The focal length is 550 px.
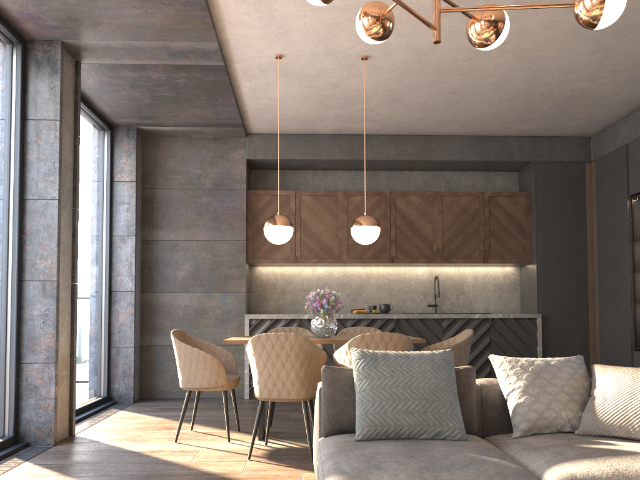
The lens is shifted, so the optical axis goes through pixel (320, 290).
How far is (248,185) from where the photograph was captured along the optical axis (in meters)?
6.65

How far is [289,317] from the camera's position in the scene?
20.4 ft

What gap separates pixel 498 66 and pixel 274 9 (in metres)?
2.04

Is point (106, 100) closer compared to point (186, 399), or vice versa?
point (186, 399)

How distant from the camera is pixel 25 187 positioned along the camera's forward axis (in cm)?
407

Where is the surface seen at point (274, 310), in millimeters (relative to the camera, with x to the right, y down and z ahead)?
(-568, 244, 6824)

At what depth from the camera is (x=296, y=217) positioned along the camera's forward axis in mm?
6531

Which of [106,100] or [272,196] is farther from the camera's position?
[272,196]

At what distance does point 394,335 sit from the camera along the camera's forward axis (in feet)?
11.8

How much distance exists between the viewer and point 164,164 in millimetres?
6364

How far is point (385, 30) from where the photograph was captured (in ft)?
8.69

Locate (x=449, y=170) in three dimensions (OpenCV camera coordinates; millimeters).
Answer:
(1629, -1511, 6934)

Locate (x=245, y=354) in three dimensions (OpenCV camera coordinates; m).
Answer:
(-0.83, 0.72, 6.20)

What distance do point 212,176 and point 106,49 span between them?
2215mm

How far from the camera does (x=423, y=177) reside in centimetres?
696

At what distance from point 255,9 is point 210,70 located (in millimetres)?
984

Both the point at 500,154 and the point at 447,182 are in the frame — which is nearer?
the point at 500,154

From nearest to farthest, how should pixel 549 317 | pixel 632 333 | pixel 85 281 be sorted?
pixel 85 281, pixel 632 333, pixel 549 317

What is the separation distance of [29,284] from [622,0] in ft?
13.0

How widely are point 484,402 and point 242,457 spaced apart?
1678 mm

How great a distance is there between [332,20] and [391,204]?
9.46ft

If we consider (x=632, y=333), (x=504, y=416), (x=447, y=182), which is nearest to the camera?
(x=504, y=416)

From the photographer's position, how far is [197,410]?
5461 mm
